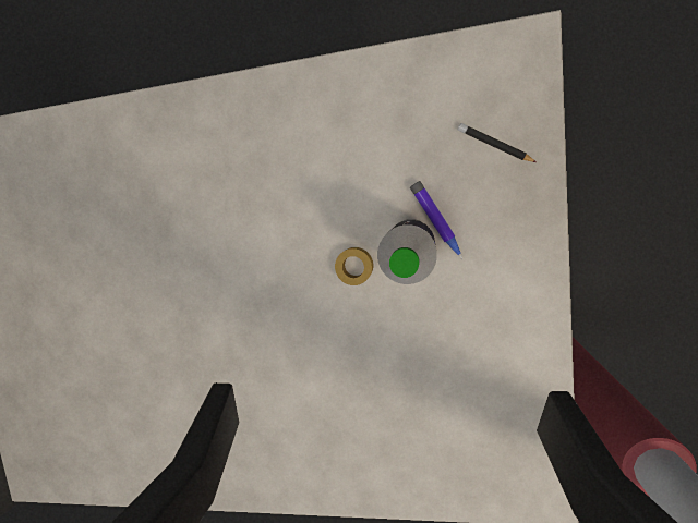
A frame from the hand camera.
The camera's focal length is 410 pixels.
Query: what's the real distance the pencil at column 494, row 143 to pixel column 13, row 287
Answer in cm. No need to be exact. Reply in plain English.
Result: Best guess: 84 cm.
Query: So how far away from us is the marker at column 435, row 216 in this picture (cm)? No need to be exact. Reply in plain English.
Result: Roughly 56 cm from the viewpoint.
Query: Distance from camera to the bottle at column 406, row 256: does it exceed 60 cm? Reply YES or NO.
Result: NO
